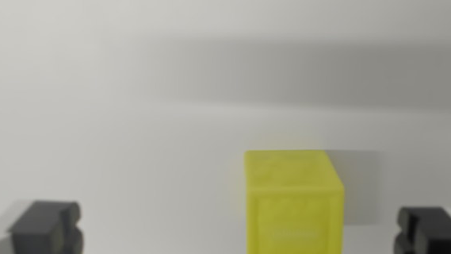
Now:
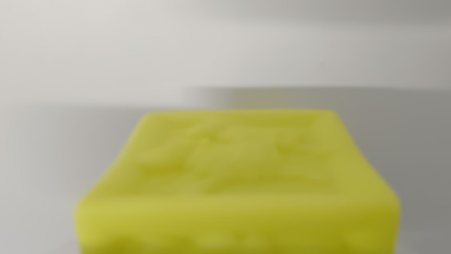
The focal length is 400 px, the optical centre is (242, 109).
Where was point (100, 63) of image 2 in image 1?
[209, 140]
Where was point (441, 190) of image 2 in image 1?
[391, 202]
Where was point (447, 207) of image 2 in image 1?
[395, 212]
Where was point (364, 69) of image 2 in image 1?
[347, 140]
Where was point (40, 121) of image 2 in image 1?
[175, 169]
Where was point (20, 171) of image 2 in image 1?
[162, 196]
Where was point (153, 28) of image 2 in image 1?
[238, 122]
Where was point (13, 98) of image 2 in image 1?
[163, 158]
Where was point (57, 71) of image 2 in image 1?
[187, 144]
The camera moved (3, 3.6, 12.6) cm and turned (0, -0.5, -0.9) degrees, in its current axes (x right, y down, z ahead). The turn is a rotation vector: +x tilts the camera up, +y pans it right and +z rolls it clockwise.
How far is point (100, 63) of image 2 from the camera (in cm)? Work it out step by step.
Match in image 1: (209, 140)
Lens distortion: small
Without the rotation = (209, 140) rotated by (0, 0.5, 0.9) degrees = (212, 139)
Shift in x = 212 - 100 = 112 px
Pixels from centre = 212 - 242 = -30 px
Depth = (focal length × move right - pixels from centre × move ahead) / shift = (400 × 3 - (-30) × 12.6) / 112 = (1200 - (-378)) / 112 = 1578 / 112 = 14.1 cm
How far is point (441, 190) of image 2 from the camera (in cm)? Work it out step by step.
Match in image 1: (391, 202)
Lens distortion: small
Without the rotation = (391, 202) rotated by (0, 0.5, 0.9) degrees = (394, 205)
Shift in x = 394 - 441 = -47 px
Pixels from centre = 394 - 242 = 152 px
Depth = (focal length × move right - pixels from centre × move ahead) / shift = (400 × 3 - 152 × 12.6) / (-47) = (1200 - 1915.2) / (-47) = -715.2 / (-47) = 15.2 cm
